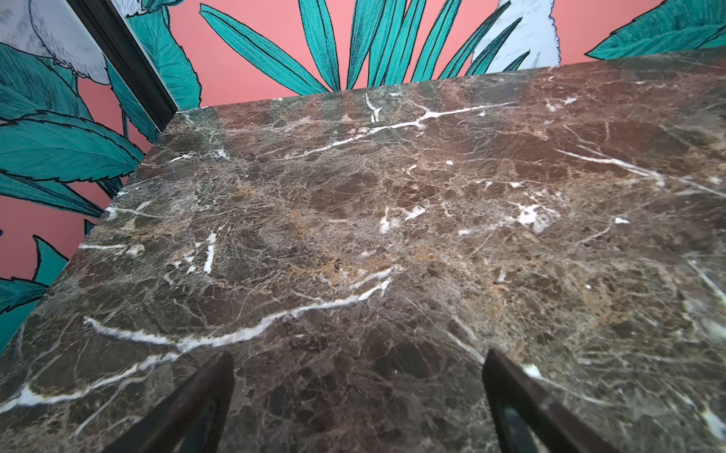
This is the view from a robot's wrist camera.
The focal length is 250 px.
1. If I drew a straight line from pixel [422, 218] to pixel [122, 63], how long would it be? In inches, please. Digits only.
17
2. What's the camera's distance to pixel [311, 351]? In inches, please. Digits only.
6
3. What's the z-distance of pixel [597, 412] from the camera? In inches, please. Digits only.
5
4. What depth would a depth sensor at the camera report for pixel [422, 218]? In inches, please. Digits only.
9
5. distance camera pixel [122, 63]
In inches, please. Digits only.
13
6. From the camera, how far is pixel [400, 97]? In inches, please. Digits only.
13
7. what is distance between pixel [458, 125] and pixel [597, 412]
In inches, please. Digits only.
10
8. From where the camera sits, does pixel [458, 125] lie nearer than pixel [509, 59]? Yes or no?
Yes
